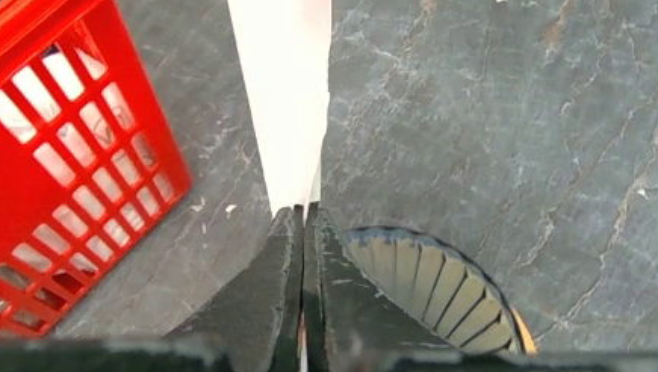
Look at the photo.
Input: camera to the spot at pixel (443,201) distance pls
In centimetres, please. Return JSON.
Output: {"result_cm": 45}
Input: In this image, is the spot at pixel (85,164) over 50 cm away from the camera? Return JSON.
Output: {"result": false}
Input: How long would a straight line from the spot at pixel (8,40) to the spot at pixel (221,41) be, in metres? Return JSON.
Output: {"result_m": 0.30}
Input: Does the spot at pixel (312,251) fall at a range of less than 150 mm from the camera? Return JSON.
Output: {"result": true}
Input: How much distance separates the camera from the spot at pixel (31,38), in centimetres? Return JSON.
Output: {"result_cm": 26}
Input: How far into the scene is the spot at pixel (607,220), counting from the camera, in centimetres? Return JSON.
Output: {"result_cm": 43}
